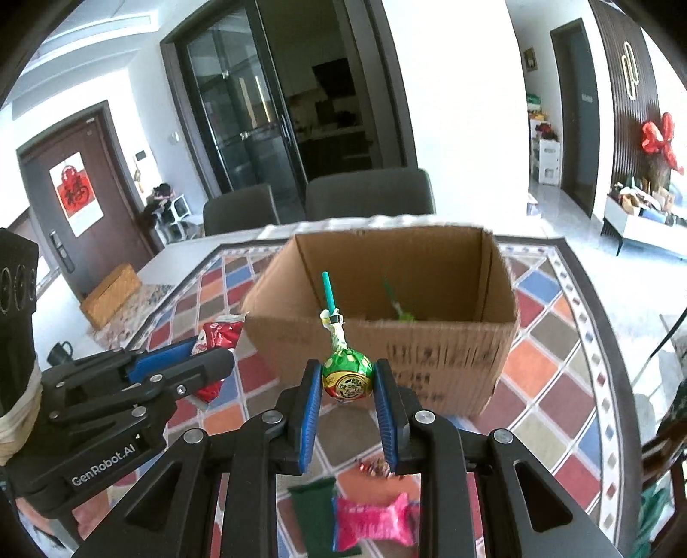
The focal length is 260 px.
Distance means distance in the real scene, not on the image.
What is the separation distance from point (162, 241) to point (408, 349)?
246.7cm

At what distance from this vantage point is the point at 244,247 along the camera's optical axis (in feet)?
2.363

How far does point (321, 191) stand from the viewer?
719 mm

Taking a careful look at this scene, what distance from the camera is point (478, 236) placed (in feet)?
0.829

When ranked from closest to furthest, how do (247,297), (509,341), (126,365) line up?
(126,365) < (509,341) < (247,297)

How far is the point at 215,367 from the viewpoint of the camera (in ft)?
0.400

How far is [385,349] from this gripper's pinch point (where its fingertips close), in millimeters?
66

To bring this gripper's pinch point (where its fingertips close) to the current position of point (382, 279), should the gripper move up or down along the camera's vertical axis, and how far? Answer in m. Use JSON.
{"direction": "up", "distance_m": 0.057}

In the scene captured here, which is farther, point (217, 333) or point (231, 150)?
point (231, 150)

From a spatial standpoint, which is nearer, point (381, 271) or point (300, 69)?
point (381, 271)

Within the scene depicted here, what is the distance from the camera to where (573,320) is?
286 millimetres

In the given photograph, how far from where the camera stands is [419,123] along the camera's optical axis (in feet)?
3.419

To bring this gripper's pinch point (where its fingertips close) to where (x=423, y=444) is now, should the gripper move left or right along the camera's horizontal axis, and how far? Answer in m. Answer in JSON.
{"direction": "right", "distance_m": 0.022}

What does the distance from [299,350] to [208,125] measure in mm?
1997

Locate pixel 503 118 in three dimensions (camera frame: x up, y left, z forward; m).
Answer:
(0.838, -0.734, 0.877)

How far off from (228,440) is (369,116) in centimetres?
165.6

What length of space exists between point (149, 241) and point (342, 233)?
7.820ft

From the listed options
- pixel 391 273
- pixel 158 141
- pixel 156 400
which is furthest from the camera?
pixel 158 141

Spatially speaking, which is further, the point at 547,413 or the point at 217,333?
the point at 547,413

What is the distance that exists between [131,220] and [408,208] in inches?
90.75

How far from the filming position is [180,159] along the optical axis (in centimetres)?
156.5

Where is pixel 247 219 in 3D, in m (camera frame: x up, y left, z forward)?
(0.285, 0.372, 0.912)

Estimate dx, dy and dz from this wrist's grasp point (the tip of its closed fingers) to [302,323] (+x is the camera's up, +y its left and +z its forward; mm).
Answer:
(16, 35, 67)

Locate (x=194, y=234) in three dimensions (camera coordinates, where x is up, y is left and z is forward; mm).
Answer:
(486, 1212, 1813)

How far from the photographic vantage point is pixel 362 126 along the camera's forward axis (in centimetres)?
280.1

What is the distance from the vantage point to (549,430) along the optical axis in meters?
0.195

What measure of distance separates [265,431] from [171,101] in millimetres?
2254
